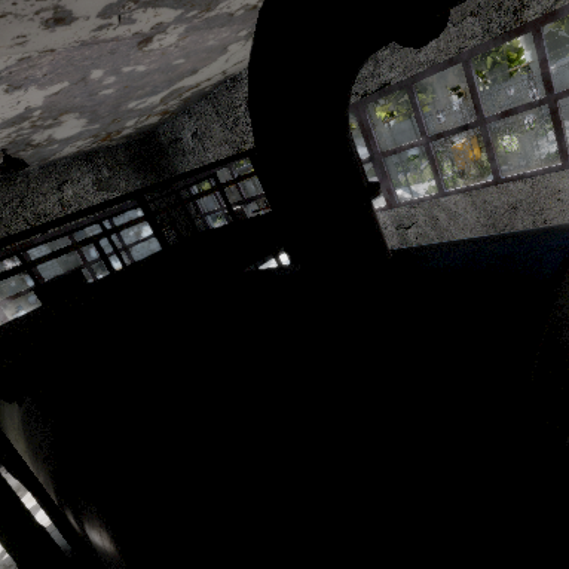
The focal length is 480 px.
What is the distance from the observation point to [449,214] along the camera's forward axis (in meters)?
9.98

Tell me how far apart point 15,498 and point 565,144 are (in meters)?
10.3

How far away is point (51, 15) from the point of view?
5882mm

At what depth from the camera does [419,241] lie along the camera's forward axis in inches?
428

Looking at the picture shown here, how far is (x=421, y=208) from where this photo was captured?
10.4m

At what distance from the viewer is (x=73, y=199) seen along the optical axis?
1568cm

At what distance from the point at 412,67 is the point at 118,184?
35.3ft

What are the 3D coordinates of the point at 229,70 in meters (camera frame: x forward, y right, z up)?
(11.98, -1.21, 5.15)

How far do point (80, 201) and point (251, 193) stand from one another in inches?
2099

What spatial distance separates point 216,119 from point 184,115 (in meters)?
1.44

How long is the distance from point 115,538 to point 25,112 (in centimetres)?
803

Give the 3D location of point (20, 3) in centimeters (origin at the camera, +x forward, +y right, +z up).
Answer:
(538, -262, 285)

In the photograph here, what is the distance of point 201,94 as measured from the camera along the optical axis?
1357cm

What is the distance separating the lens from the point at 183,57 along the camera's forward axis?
30.9 ft

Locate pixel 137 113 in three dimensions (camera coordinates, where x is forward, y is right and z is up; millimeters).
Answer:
(12950, -3601, 4334)

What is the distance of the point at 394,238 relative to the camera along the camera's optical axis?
11365 mm

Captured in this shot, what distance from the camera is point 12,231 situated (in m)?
14.7
